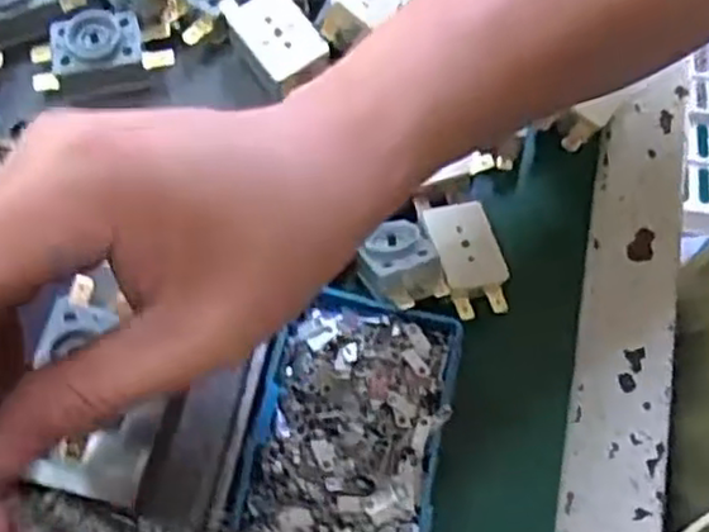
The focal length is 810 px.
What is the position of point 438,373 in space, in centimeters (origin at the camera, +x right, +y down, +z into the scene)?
(3.2, 4.2, 31.3)

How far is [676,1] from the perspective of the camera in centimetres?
27.8

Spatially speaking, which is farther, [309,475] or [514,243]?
[514,243]

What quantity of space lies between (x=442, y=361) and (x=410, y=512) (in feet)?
0.194

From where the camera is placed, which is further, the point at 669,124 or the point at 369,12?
the point at 669,124

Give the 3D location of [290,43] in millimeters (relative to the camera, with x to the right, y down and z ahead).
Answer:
(-27, -89, 337)

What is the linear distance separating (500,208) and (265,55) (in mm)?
118

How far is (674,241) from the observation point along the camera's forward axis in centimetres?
37.0

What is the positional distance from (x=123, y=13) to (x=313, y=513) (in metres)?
0.217

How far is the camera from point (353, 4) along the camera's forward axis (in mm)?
348

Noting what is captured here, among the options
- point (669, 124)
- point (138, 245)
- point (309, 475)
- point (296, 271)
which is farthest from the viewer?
point (669, 124)

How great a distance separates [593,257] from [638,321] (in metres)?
0.034

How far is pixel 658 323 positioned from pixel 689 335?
23 millimetres

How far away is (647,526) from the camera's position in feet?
1.032

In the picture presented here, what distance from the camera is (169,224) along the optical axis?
0.572 ft

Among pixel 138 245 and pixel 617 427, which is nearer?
pixel 138 245

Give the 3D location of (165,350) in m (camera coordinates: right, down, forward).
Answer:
(-0.043, 0.019, 0.181)

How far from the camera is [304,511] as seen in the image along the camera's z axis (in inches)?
11.31

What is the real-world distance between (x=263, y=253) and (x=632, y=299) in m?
0.220

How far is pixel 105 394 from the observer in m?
0.179

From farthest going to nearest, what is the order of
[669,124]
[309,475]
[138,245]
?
[669,124], [309,475], [138,245]

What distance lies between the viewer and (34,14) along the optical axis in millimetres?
347

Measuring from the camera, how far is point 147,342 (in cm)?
18.1
